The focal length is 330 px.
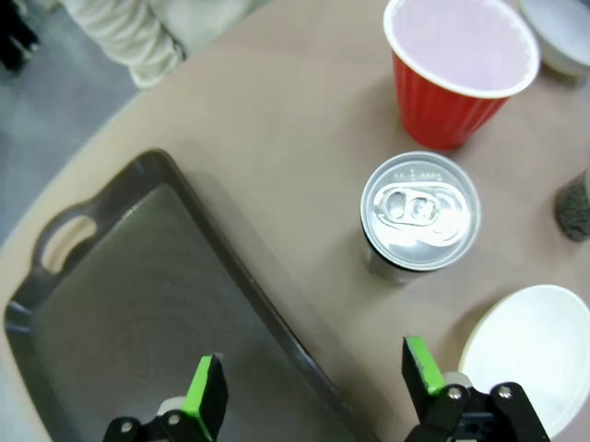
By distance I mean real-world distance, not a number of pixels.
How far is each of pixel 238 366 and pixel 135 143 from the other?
8.29 inches

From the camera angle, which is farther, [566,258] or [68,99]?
[68,99]

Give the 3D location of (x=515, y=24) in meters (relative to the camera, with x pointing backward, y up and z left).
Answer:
(-0.149, 0.131, -0.147)

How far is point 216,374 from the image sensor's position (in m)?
0.118

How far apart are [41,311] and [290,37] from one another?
1.144 feet

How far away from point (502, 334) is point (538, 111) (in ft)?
0.756

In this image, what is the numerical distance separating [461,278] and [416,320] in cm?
4.9

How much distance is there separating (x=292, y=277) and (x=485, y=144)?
0.205m

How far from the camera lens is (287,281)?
24.1cm

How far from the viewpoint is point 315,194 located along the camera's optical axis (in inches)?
10.00

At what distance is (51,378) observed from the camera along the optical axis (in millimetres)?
225

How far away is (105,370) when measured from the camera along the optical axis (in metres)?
0.222

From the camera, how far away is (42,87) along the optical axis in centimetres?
147.7

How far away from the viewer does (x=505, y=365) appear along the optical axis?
0.635 feet

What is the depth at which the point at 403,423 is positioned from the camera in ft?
0.698

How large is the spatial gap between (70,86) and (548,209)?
2022 mm

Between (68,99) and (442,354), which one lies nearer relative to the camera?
(442,354)

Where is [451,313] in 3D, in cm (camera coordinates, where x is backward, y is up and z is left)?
(-22.8, -6.5, -12.4)

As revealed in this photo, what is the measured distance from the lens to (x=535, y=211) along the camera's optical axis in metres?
0.239

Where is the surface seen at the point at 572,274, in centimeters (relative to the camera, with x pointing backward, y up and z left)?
(-22.5, -4.3, -26.1)
